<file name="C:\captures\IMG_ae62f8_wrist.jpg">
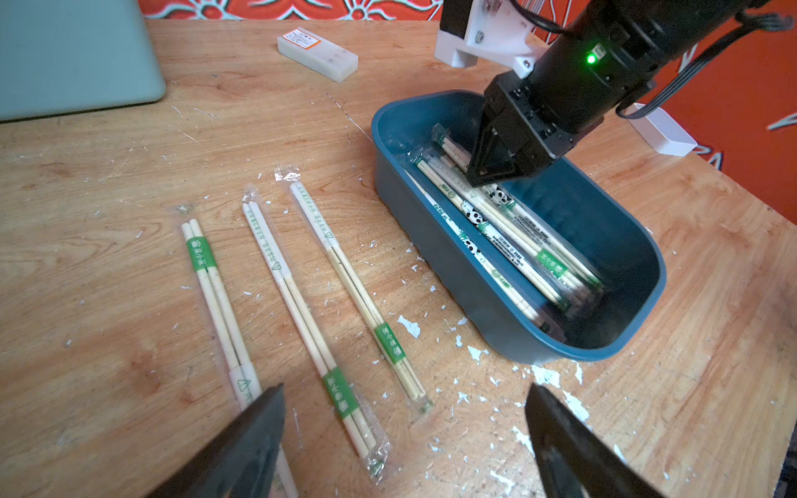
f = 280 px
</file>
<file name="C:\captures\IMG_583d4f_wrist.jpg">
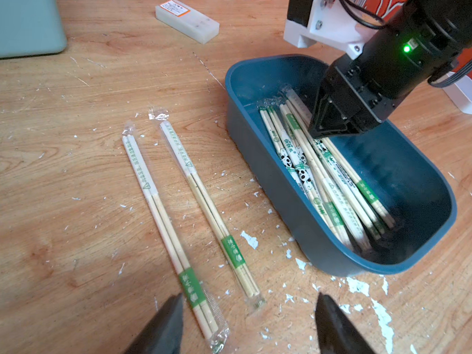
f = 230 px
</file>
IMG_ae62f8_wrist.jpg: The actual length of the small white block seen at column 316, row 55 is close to 102 mm.
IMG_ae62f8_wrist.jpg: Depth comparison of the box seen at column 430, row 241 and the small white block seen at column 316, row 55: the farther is the small white block.
